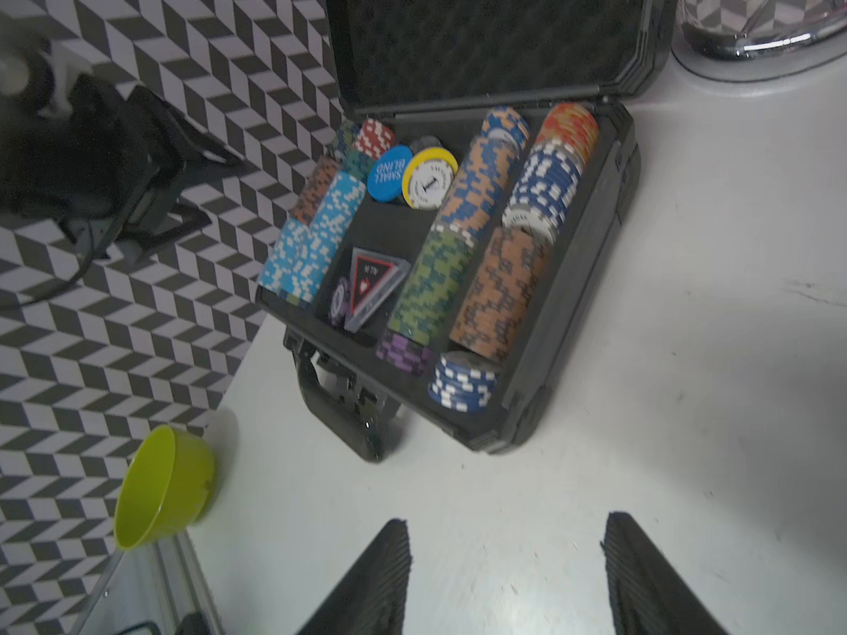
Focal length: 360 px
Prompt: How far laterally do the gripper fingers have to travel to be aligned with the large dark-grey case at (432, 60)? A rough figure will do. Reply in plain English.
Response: Roughly 4cm to the left for the large dark-grey case at (432, 60).

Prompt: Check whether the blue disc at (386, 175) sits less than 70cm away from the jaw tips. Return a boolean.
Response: True

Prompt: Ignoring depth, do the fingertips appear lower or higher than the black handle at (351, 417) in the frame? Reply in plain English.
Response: The fingertips are lower in the frame.

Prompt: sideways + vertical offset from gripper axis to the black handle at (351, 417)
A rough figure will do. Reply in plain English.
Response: In the tool frame, pointing the fingers straight at the black handle at (351, 417) calls for a shift of 10cm to the left and 11cm down.

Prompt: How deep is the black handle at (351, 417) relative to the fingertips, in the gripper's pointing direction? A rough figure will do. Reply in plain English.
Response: 17cm in the pointing direction.

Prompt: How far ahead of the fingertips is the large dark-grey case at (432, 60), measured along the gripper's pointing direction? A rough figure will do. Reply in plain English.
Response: Still 31cm.

